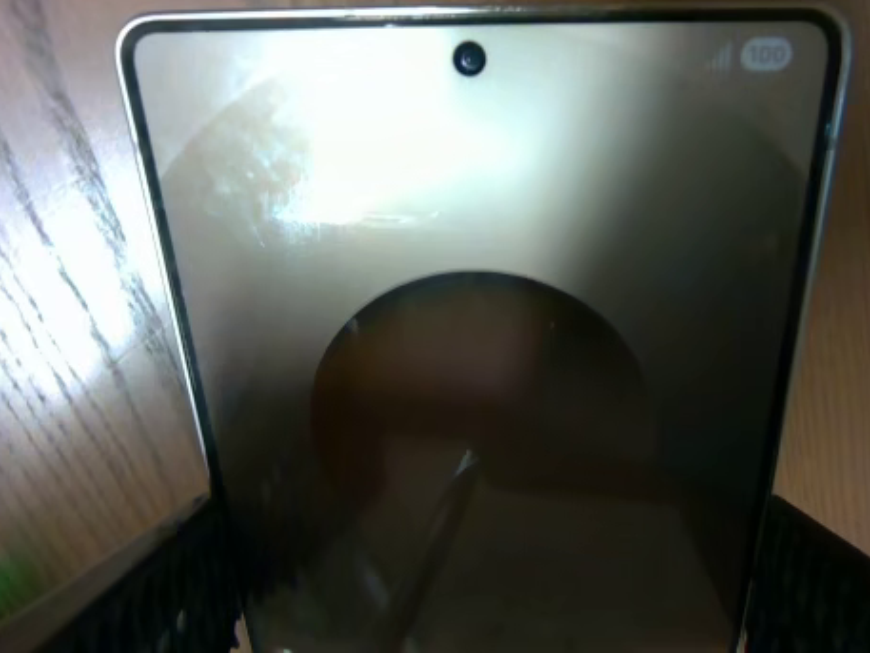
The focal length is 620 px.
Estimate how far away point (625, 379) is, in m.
0.080
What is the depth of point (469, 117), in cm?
7.0
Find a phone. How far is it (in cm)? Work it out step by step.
Location: (490, 197)
Edge pixels: (177, 330), (796, 330)
Size in pixels = 796 − 177 = 619 px
Real size ≈ 7.9 cm
Depth = focal length × real size ÷ size in pixels = 620 × 7.9 ÷ 619 = 7.9 cm
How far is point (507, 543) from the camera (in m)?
0.088
